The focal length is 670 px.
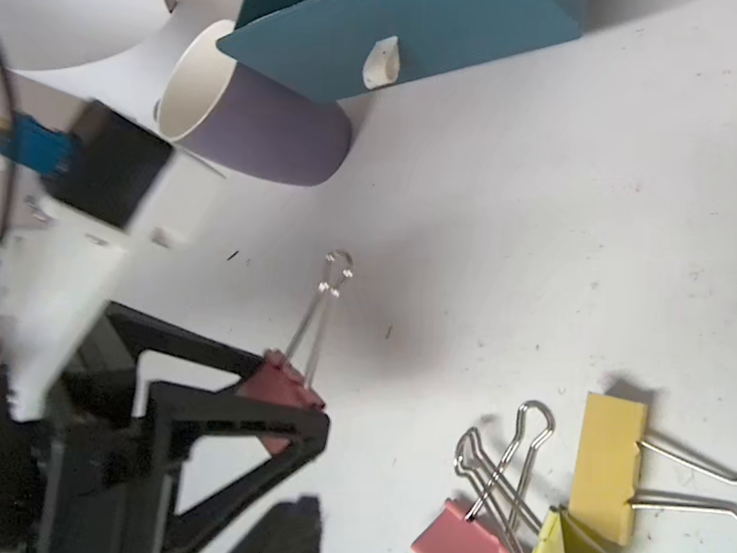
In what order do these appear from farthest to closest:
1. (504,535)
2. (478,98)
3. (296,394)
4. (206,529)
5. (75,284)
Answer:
(478,98), (504,535), (296,394), (206,529), (75,284)

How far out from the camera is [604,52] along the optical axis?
35.1 cm

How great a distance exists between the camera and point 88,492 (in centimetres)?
23.6

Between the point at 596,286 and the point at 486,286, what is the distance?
67mm

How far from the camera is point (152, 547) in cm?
24.7

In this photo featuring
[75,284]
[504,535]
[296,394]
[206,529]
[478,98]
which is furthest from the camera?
[478,98]

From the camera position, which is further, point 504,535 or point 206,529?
point 504,535

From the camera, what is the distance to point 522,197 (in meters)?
0.37

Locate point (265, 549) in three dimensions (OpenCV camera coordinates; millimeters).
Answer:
(-11, 30, 95)

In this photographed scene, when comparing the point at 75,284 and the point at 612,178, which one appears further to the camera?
the point at 612,178

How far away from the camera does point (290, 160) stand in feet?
1.57

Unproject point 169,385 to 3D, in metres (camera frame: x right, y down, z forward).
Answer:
(-0.058, 0.030, 0.247)

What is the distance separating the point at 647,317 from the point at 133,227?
0.21 m

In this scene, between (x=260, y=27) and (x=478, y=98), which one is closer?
(x=260, y=27)

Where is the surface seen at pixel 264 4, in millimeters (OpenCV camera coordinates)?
(-53, -137, 369)

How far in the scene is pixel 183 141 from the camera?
17.46 inches

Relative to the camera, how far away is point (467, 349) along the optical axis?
36.7cm

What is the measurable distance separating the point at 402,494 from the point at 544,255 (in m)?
0.13

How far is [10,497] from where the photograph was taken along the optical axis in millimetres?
244

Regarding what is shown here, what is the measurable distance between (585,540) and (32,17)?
0.53 m

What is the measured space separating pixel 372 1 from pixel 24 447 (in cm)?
19.0

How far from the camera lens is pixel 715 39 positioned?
300 millimetres

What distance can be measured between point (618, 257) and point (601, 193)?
35 mm
